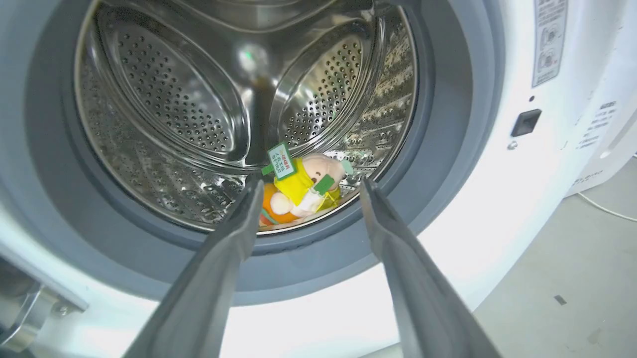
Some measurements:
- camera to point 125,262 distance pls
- 19.1 cm.
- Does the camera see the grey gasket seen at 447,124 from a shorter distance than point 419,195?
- Yes.
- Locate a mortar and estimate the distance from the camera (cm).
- No mortar visible.
